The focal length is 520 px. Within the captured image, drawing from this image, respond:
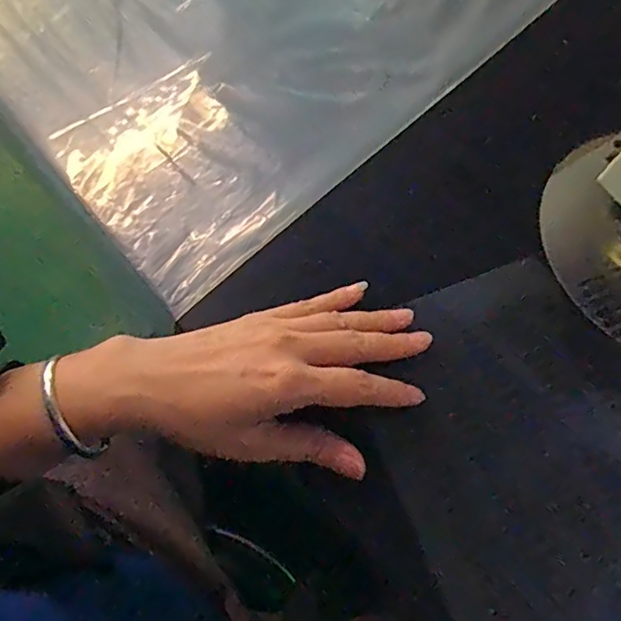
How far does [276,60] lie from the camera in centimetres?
39.9

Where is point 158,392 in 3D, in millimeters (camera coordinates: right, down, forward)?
(-76, 40, 267)

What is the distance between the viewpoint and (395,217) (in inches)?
14.15

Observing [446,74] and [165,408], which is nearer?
[165,408]

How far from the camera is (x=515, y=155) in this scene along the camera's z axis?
37.5 centimetres

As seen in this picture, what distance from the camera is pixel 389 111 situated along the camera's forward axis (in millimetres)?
384

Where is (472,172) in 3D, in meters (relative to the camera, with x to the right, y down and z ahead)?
(0.117, -0.100, 0.371)

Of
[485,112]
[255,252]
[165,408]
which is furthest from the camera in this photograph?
[485,112]

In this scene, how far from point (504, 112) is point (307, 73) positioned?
0.155 metres

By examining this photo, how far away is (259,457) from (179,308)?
11.0 cm

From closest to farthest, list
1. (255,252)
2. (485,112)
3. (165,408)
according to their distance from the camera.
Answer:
(165,408) < (255,252) < (485,112)

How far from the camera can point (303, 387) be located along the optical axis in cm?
27.3

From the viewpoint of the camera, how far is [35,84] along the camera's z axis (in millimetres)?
417

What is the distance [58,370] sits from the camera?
0.285 metres

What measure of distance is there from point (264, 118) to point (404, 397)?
0.226m

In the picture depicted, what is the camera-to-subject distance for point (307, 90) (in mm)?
390

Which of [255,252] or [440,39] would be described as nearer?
[255,252]

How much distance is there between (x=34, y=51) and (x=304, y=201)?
10.70 inches

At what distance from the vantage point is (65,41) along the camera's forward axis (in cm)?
41.2

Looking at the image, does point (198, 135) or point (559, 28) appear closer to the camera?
point (198, 135)

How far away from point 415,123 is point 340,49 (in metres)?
0.093

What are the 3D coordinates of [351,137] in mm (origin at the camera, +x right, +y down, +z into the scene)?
(31, -129, 375)

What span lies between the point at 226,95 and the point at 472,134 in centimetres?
18.9
